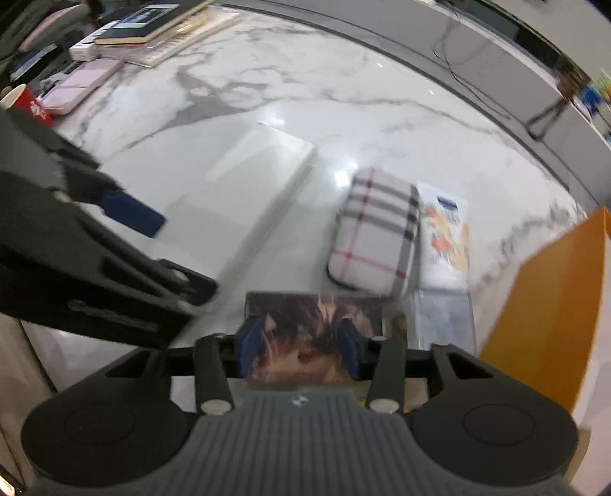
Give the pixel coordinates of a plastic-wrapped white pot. No plastic-wrapped white pot in view, so I can't say.
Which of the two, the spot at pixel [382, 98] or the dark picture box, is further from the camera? It would be the spot at pixel [382, 98].
